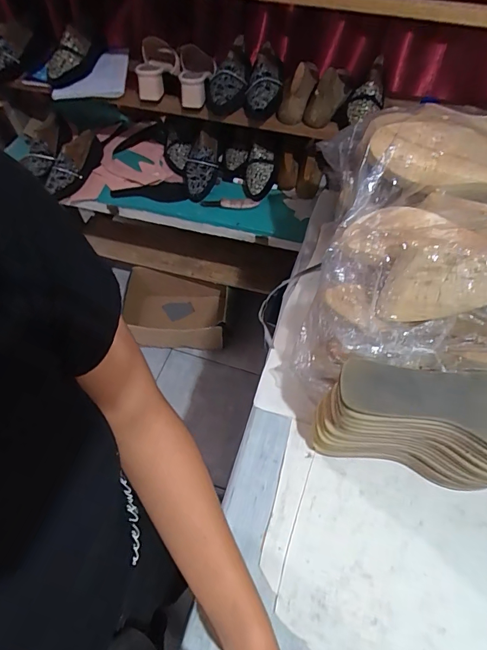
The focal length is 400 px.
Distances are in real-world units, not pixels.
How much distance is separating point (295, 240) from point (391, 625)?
76.4 centimetres

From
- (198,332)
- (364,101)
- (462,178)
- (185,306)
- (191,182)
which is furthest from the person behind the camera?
(185,306)

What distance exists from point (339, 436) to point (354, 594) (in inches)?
6.96

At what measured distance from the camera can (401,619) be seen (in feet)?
1.466

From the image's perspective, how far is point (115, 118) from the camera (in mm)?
1280

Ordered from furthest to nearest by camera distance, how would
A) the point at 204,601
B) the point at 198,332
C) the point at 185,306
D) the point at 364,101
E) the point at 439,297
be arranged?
the point at 185,306, the point at 198,332, the point at 364,101, the point at 439,297, the point at 204,601

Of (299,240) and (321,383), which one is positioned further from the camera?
(299,240)

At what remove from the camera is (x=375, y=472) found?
53.4cm

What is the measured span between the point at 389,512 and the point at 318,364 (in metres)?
0.205

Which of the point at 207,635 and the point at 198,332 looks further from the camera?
the point at 198,332

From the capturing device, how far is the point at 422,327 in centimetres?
44.1

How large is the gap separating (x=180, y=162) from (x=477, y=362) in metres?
0.899

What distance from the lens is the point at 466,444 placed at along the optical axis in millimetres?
408

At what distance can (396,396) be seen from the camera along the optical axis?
414mm

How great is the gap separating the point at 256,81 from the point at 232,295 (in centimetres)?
75.4

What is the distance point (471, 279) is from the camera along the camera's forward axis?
40.1 centimetres

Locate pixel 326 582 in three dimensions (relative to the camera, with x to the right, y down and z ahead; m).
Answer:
(0.096, 0.296, 0.465)

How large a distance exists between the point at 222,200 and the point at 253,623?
0.905 metres

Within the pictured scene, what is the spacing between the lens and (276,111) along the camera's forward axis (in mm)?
900

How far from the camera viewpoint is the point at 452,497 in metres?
0.523

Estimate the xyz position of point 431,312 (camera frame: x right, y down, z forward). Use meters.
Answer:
(0.200, -0.013, 0.428)

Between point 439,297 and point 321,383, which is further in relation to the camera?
point 321,383

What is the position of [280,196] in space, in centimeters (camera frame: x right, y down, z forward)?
(9.8, -34.4, 107.1)
